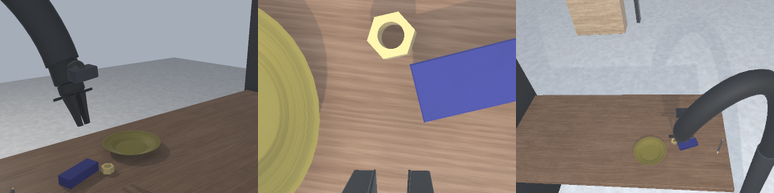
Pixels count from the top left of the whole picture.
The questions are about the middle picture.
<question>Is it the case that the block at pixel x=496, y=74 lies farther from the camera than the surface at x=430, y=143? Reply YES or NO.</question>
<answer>NO.</answer>
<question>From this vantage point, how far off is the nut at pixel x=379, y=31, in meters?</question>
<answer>It's roughly 0.204m from the lens.</answer>
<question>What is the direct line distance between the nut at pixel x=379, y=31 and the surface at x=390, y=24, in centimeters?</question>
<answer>They're about 1.1cm apart.</answer>
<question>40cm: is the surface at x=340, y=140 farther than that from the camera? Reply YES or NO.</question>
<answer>NO.</answer>
